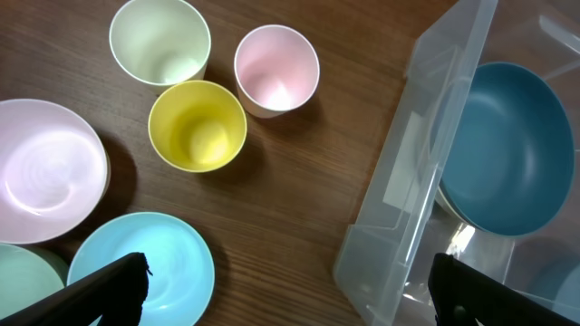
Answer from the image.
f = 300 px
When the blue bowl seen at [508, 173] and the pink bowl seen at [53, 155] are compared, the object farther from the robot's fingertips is the blue bowl.
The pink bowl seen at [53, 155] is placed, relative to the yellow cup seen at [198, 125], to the left in this shot.
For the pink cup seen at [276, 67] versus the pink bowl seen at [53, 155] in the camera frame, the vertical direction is up.
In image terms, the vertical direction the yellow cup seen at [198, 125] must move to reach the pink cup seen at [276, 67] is up.
